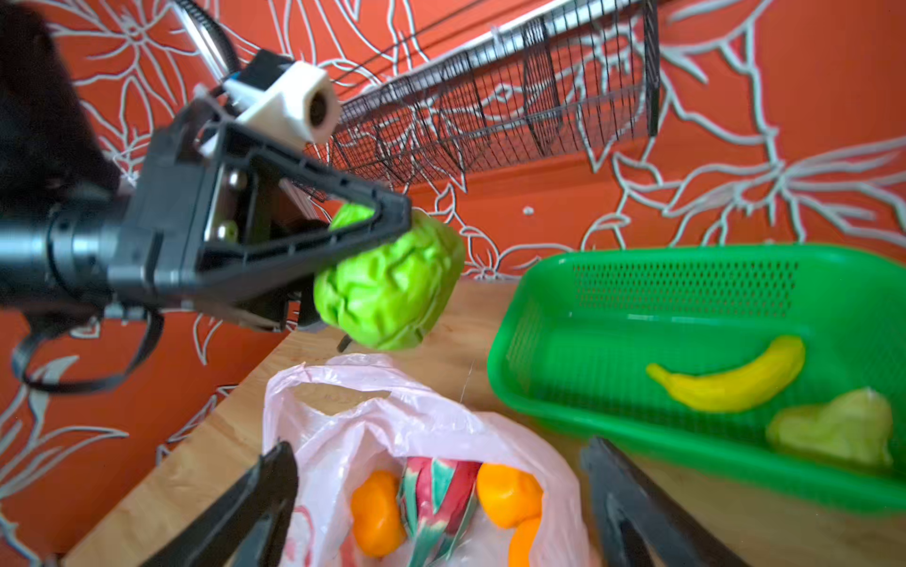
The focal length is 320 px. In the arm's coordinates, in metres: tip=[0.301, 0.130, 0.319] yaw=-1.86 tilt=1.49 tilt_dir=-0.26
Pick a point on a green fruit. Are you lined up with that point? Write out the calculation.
Green fruit: at (392, 289)
Where the gripper would land, going straight down: below the image
Offset right in the image ≈ -0.010 m
Offset up in the image ≈ 0.051 m
Image right, in the arm's axes = (cos(yaw), sin(yaw)) = (cos(-1.86), sin(-1.86)) = (-0.285, -0.958)
Image up, in the arm's axes = (-sin(yaw), cos(yaw)) = (0.958, -0.285)
Move = offset right · image right + offset up · image up = -0.010 · (-0.285, -0.958) + 0.051 · (0.958, -0.285) = (0.052, -0.005) m
Target = tip + move = (0.301, 0.130) + (0.052, -0.005) = (0.353, 0.125) m
Length of the move = √(0.052² + (-0.005)²) = 0.052 m
Lined up (within 0.02 m)? 0.052 ≥ 0.02, so no
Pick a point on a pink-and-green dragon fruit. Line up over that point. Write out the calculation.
Pink-and-green dragon fruit: at (441, 495)
Where the gripper would land, going straight down: below the image
Offset right in the image ≈ -0.091 m
Offset up in the image ≈ 0.109 m
Image right, in the arm's axes = (cos(yaw), sin(yaw)) = (cos(-1.86), sin(-1.86)) = (-0.285, -0.958)
Image up, in the arm's axes = (-sin(yaw), cos(yaw)) = (0.958, -0.285)
Move = offset right · image right + offset up · image up = -0.091 · (-0.285, -0.958) + 0.109 · (0.958, -0.285) = (0.130, 0.056) m
Target = tip + move = (0.301, 0.130) + (0.130, 0.056) = (0.431, 0.186) m
Length of the move = √(0.130² + 0.056²) = 0.142 m
Already lined up (within 0.02 m)? 0.142 ≥ 0.02, so no
